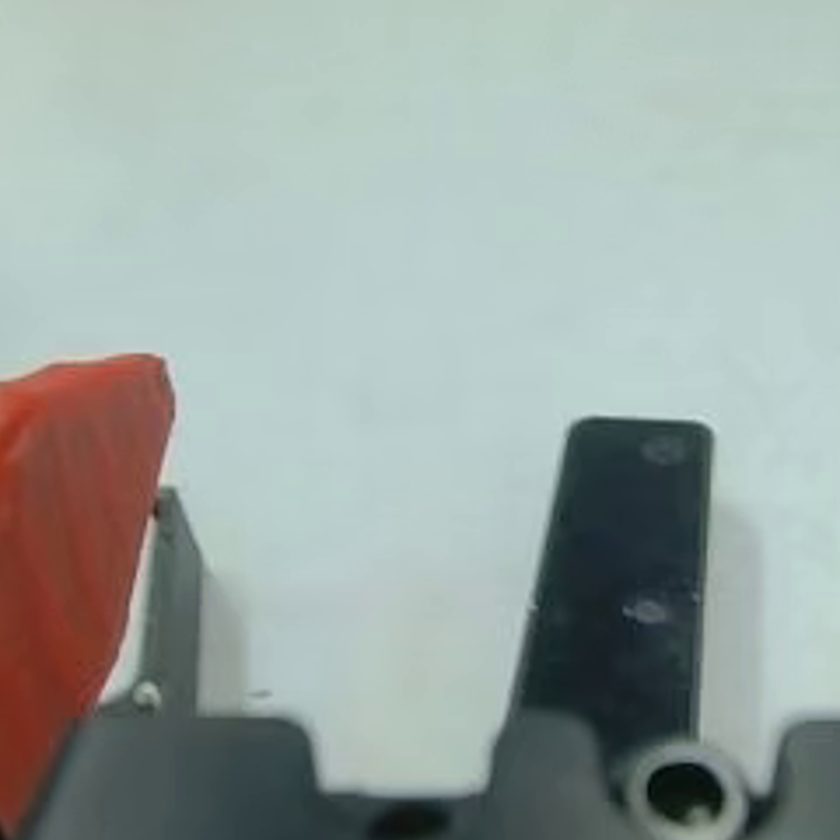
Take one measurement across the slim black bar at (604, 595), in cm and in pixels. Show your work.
True size ≈ 2.6 cm
Opposite edges: (538, 582), (703, 615)
Apparent size = sqrt((703 - 538)^2 + (615 - 582)^2) = 168 px
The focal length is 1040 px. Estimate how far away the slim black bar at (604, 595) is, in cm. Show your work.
Distance from the camera = focal length * true size / apparent size = 1040 * 2.6 / 168 = 16.1 cm
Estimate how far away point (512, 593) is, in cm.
18.5
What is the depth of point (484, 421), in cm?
22.0
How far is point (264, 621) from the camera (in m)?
0.184
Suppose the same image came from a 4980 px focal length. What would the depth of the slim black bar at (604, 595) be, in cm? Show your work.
Distance from the camera = focal length * true size / apparent size = 4980 * 2.6 / 168 = 77.1 cm
